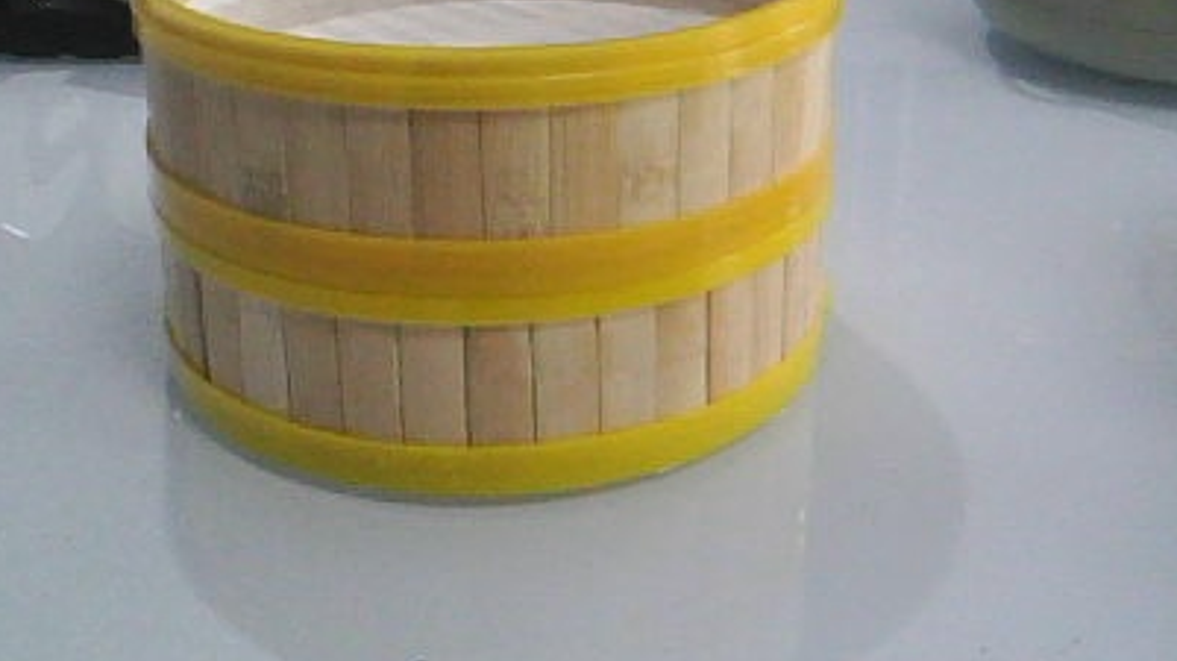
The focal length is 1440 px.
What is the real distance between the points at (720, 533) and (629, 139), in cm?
11.1
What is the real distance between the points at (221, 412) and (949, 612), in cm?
21.0
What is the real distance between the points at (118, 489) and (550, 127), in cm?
16.7
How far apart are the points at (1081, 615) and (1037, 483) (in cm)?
5.9
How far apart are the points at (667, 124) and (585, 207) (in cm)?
3.0
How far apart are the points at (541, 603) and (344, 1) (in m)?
0.261
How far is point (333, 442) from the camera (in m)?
0.401
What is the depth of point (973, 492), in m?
0.409
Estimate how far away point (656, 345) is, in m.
0.397
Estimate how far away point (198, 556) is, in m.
0.385
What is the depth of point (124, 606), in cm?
36.6
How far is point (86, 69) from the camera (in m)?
0.766
